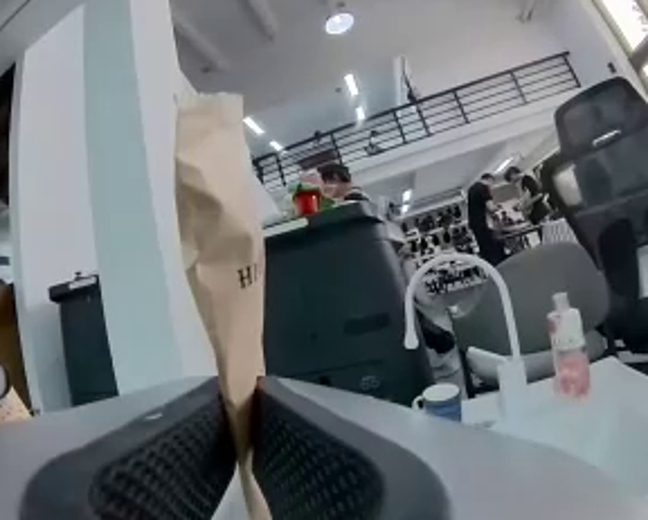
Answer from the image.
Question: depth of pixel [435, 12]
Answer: 17.3 ft

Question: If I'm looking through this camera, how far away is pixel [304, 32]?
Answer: 18.8 ft

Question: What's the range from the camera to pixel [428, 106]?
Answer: 19.4 ft

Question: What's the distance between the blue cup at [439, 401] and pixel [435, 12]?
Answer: 22.6 ft

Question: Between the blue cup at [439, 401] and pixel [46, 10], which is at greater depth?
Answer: pixel [46, 10]

